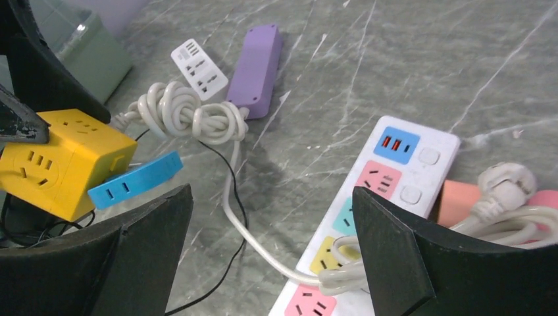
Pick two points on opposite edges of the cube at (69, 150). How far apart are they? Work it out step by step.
True size ≈ 7.9 cm
Edge pixels: (40, 207), (88, 115)
Size in the image = √((88 - 40)² + (207 - 115)²) = 104 px
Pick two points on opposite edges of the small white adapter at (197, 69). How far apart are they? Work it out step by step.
True size ≈ 5.2 cm
Edge pixels: (186, 79), (211, 59)
Size in the image = √((211 - 186)² + (79 - 59)²) = 32 px
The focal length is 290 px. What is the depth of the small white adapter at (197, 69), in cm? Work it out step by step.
Distance from the camera = focal length · true size / size in the image = 290 · 5.2 / 32 = 47.1 cm
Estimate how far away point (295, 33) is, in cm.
45.3
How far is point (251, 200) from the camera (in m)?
0.335
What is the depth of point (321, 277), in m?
0.211
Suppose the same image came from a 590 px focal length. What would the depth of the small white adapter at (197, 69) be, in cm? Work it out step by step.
Distance from the camera = focal length · true size / size in the image = 590 · 5.2 / 32 = 95.9 cm
